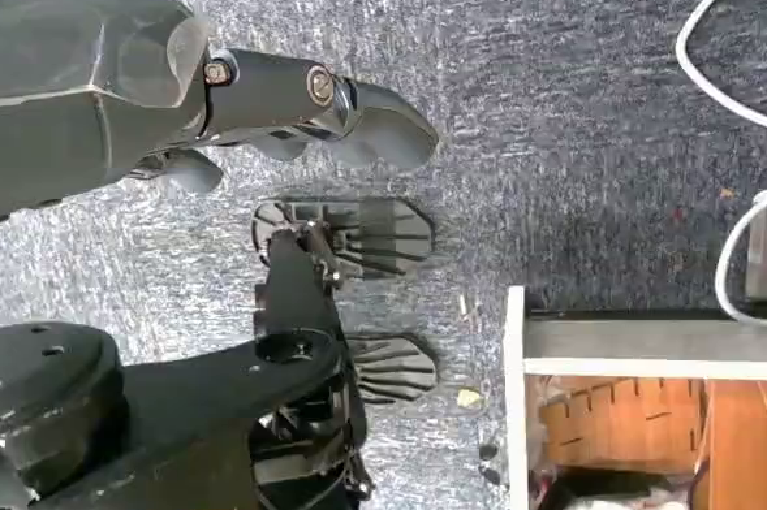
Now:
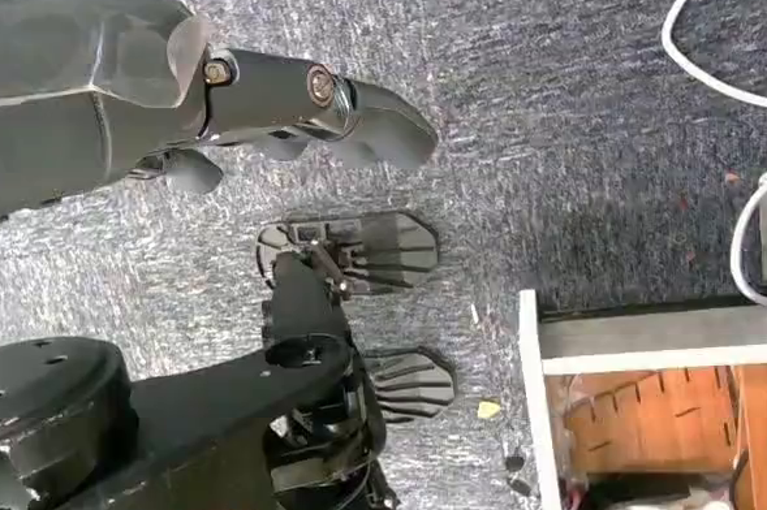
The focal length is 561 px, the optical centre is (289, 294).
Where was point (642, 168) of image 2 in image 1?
[641, 177]
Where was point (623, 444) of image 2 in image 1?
[593, 441]
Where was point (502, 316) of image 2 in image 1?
[489, 310]
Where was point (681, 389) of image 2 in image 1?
[654, 394]
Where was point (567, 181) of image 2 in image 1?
[566, 183]
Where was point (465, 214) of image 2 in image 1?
[463, 206]
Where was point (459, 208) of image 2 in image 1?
[457, 200]
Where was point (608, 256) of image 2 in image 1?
[599, 260]
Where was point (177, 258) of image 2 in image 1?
[173, 225]
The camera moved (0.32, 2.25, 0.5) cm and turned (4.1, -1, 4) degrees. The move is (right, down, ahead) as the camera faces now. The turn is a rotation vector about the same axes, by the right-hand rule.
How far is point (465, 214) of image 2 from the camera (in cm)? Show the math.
Match in image 1: (463, 206)
Lens distortion: small
Corrected for the turn = (463, 206) rotated by (-4.1, 1, -4) degrees = (467, 234)
Disparity in y = 234 - 214 = 20 px
Pixels from centre = 234 - 294 = -60 px
Depth = (focal length * move down - pixels from centre * move ahead) / disparity = (561 * 2.25 - (-60) * 0.5) / 20 = (1262.25 - (-30)) / 20 = 1292.25 / 20 = 64.6 cm
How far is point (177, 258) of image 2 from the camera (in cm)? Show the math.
Match in image 1: (173, 225)
Lens distortion: small
Corrected for the turn = (173, 225) rotated by (-4.1, 1, -4) degrees = (181, 273)
Disparity in y = 273 - 258 = 15 px
Pixels from centre = 273 - 294 = -21 px
Depth = (focal length * move down - pixels from centre * move ahead) / disparity = (561 * 2.25 - (-21) * 0.5) / 15 = (1262.25 - (-10.5)) / 15 = 1272.75 / 15 = 84.8 cm
